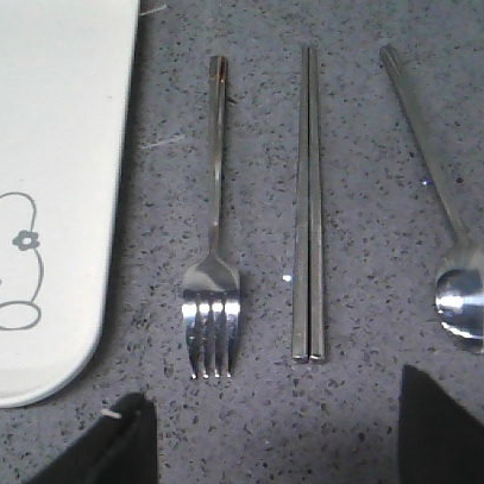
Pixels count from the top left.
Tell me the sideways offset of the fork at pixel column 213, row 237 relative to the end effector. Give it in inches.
left by 1.2
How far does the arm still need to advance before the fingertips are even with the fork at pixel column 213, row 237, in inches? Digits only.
6.1
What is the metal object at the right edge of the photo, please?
It is a metal spoon.
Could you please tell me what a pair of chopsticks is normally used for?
Picking up and eating food.
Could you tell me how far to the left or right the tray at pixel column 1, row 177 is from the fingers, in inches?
left by 5.3
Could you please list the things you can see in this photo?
There is a fork, a pair of chopsticks, a spoon and part of a white tray on a speckled grey surface.
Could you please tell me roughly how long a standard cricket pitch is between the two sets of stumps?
About 20 metres (22 yards).
